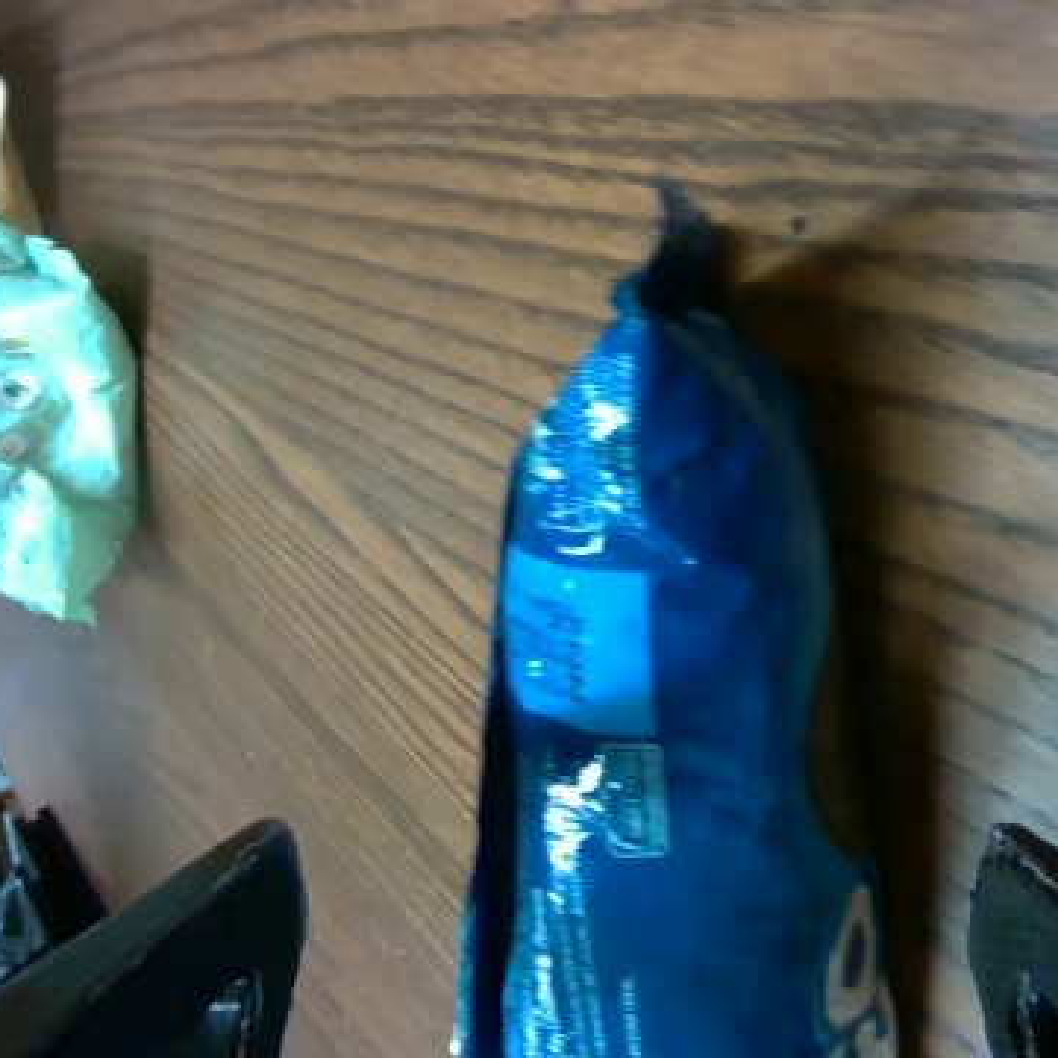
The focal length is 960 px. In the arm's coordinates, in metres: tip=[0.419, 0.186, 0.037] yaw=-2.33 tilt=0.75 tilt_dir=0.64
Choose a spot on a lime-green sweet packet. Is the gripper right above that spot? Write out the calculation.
Lime-green sweet packet: pixel (16, 412)
Spot straight below the gripper: (671, 845)
Gap right in the picture ≈ -0.261 m
Gap up in the picture ≈ 0.009 m
Picture right, in the arm's axes = (cos(yaw), sin(yaw)) = (cos(-2.33), sin(-2.33)) = (-0.688, -0.725)
Picture up, in the arm's axes = (-sin(yaw), cos(yaw)) = (0.725, -0.688)
Move = gap right · picture right + gap up · picture up = -0.261 · (-0.688, -0.725) + 0.009 · (0.725, -0.688) = (0.186, 0.183) m
New position = tip + move = (0.419, 0.186) + (0.186, 0.183) = (0.605, 0.369) m
Distance to move = √(0.186² + 0.183²) = 0.261 m
Lined up (within 0.02 m)? 0.261 ≥ 0.02, so no
